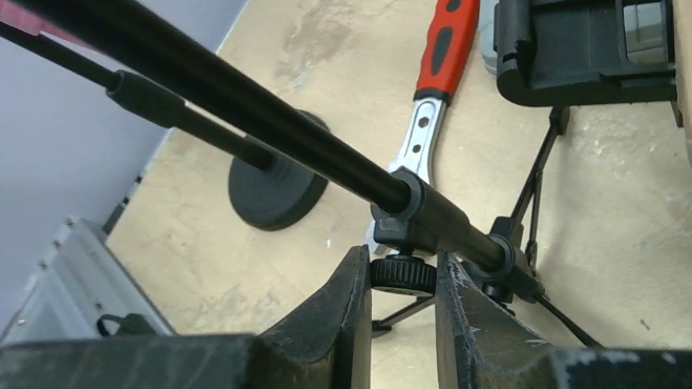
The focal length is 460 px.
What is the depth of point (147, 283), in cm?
44.7
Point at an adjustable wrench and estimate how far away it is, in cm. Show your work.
Location: (454, 24)
Edge pixels: (422, 57), (462, 69)
Apparent size = sqrt((462 - 422)^2 + (69 - 57)^2) = 42 px
True size: about 3.2 cm
Distance = focal length * true size / apparent size = 460 * 3.2 / 42 = 35.0 cm
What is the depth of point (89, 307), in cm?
47.1
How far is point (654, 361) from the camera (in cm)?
3.4
